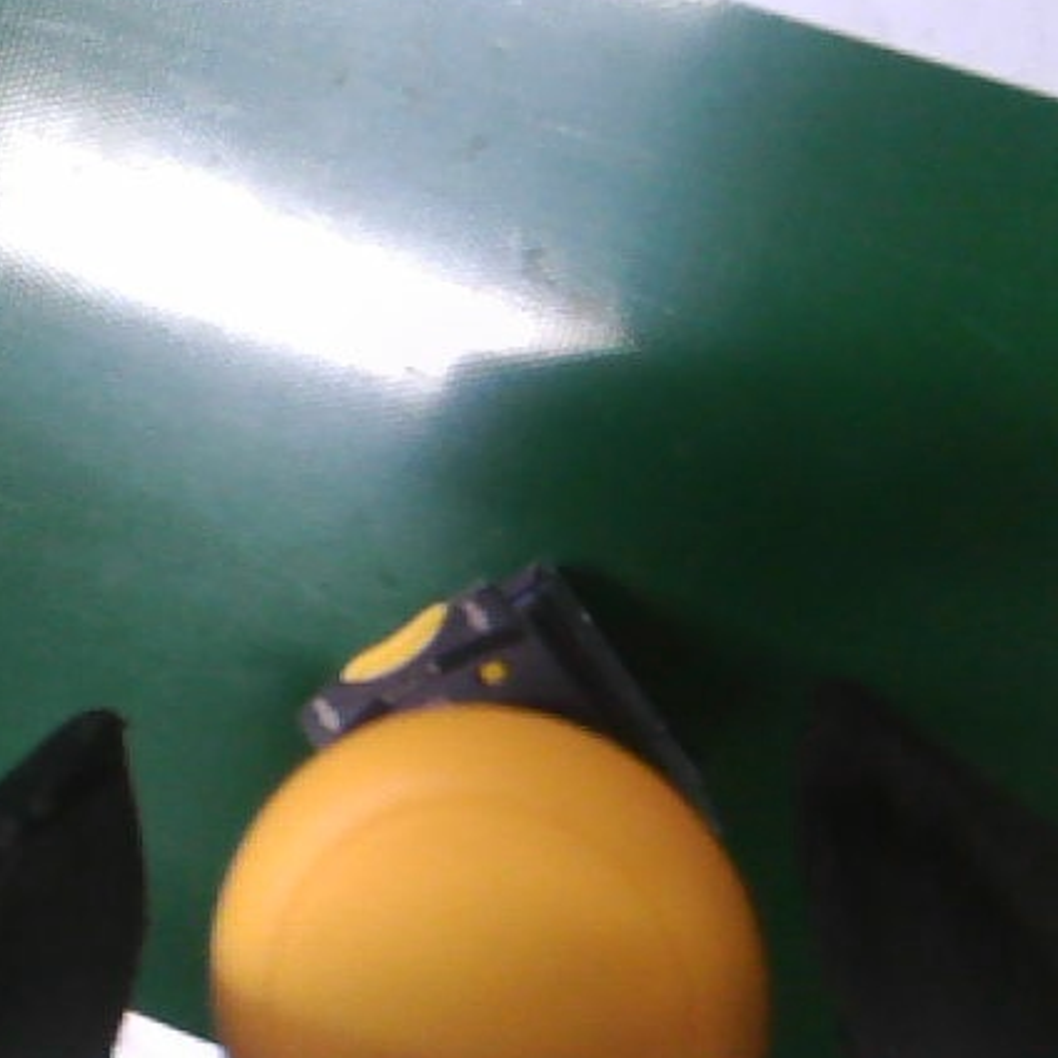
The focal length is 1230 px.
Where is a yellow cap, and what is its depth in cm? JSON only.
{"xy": [492, 907], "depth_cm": 9.2}
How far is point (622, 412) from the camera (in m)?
0.156
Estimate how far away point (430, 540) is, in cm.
15.9
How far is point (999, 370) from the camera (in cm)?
15.1
